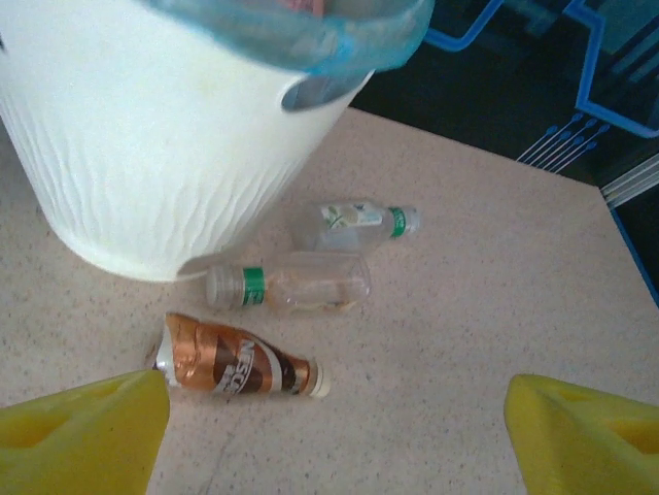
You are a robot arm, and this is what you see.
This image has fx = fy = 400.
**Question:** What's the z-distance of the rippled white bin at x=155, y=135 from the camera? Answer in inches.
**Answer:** about 7.9 inches

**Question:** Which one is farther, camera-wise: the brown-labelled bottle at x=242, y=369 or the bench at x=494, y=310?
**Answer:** the bench

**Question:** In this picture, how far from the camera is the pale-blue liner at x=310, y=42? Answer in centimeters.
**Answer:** about 15.7 centimeters

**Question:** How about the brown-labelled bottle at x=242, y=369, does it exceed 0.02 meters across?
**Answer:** yes

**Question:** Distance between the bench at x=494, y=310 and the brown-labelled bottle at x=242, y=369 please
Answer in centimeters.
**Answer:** about 38.3 centimeters

